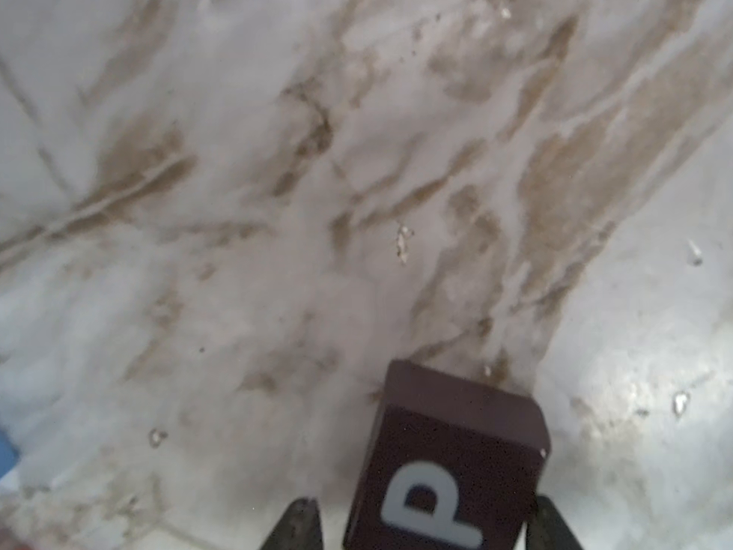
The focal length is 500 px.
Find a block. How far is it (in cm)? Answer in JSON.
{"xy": [457, 452], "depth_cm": 8.3}
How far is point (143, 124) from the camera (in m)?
0.089
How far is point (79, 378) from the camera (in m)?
0.101
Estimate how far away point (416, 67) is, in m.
0.085
